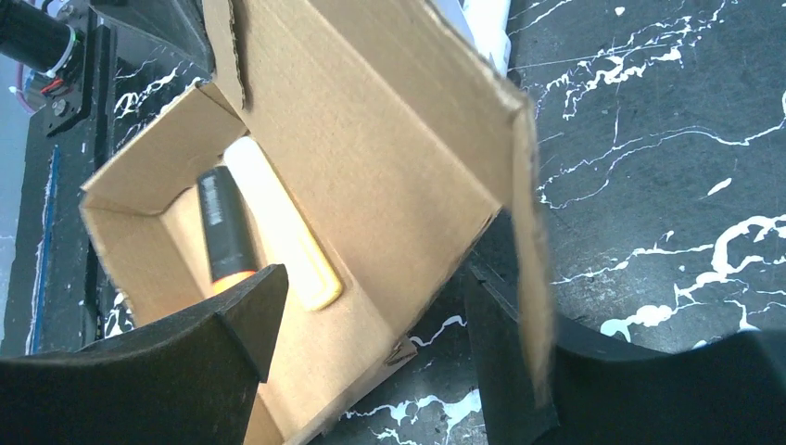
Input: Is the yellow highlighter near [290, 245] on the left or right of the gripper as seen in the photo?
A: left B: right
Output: A
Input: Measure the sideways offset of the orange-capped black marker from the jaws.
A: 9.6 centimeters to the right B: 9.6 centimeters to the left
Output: B
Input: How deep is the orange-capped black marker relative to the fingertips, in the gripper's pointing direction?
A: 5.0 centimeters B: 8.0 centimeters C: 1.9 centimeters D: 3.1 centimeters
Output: B
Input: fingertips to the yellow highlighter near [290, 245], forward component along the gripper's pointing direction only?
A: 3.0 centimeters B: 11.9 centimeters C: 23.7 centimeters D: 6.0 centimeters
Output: D
